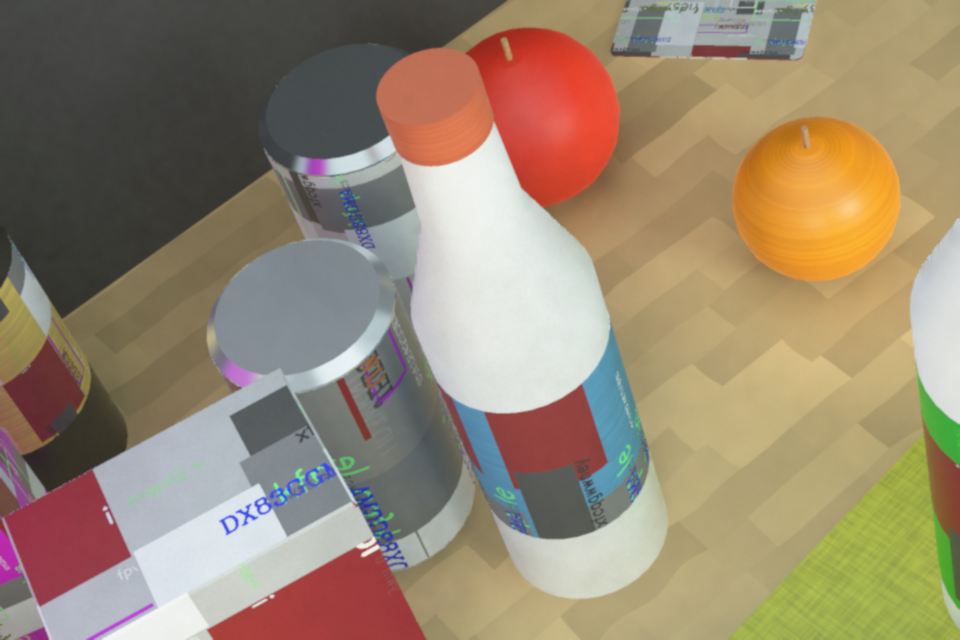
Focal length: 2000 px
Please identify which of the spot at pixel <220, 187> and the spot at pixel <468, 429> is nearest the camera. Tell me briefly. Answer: The spot at pixel <468, 429>, by the look of it.
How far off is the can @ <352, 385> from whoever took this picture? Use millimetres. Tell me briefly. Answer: Roughly 658 mm.
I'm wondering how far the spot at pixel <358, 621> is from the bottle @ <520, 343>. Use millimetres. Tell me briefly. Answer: Around 98 mm.
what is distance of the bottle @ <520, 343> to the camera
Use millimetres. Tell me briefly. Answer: 608 mm from the camera.
